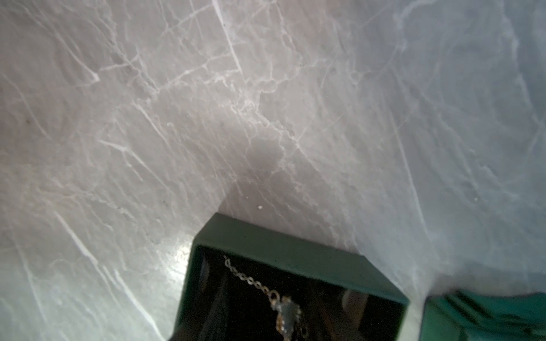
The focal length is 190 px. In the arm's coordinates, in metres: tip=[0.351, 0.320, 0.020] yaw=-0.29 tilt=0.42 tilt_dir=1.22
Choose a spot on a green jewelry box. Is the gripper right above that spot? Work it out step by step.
Green jewelry box: pixel (345, 265)
Going straight down, the gripper lands at: (268, 268)
Gap right in the picture ≈ 0.033 m
Gap up in the picture ≈ 0.011 m
Picture right, in the arm's axes = (cos(yaw), sin(yaw)) = (cos(-0.29), sin(-0.29)) = (0.958, -0.286)
Picture up, in the arm's axes = (-sin(yaw), cos(yaw)) = (0.286, 0.958)
Move = gap right * picture right + gap up * picture up = 0.033 * (0.958, -0.286) + 0.011 * (0.286, 0.958) = (0.035, 0.001) m
New position = tip + move = (0.351, 0.320) + (0.035, 0.001) = (0.386, 0.321) m
Length of the move = sqrt(0.035^2 + 0.001^2) = 0.035 m
Lined up (within 0.02 m)? 0.035 >= 0.02, so no
